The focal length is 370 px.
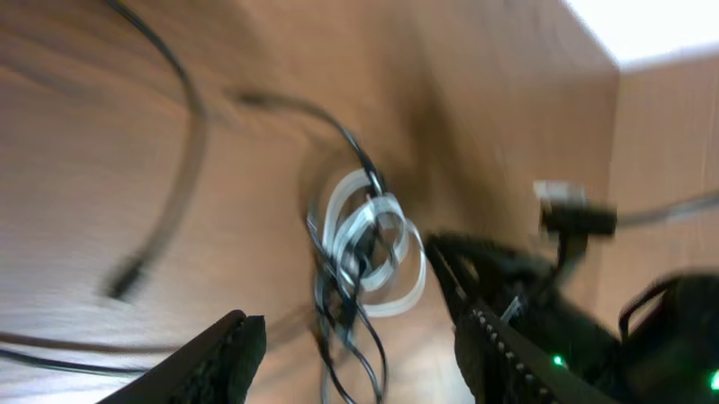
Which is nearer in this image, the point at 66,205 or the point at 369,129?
the point at 66,205

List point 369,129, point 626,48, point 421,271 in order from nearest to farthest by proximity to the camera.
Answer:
point 369,129 → point 421,271 → point 626,48

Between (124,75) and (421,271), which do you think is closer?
(124,75)

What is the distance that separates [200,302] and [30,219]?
0.107 meters

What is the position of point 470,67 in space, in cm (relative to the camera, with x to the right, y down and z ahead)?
(13.2, -16.5, 44.5)

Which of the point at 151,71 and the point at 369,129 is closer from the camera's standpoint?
the point at 151,71

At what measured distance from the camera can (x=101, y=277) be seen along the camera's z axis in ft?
0.695

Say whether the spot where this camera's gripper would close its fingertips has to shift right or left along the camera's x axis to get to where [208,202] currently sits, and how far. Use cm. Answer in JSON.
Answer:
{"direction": "left", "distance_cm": 10.5}

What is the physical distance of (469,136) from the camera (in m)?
0.455

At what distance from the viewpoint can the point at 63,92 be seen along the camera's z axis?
0.635ft

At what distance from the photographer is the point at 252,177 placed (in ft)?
0.884

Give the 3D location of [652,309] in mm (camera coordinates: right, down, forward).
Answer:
(148, 55, 185)

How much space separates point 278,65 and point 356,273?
0.632ft

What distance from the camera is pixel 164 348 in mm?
238

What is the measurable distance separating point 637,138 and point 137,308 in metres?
0.990

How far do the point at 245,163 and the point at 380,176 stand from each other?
0.137 m

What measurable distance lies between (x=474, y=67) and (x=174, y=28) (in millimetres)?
347

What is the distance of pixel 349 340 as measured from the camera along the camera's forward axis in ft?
1.144

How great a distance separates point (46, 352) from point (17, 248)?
6.0 cm

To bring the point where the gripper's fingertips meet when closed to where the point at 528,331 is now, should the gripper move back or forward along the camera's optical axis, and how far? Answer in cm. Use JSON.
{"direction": "forward", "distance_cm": 13.8}

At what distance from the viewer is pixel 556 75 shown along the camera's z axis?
621 mm

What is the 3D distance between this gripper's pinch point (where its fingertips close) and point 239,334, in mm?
30

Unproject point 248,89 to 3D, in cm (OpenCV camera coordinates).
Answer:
(-8.2, -8.2, 26.2)

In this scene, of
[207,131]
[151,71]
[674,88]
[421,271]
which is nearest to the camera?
[151,71]

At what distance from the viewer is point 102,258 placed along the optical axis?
0.212 metres

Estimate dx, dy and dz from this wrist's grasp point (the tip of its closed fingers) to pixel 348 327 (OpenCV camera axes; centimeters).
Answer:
(-1.2, 8.4, 25.1)

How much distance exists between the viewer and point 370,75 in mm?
338
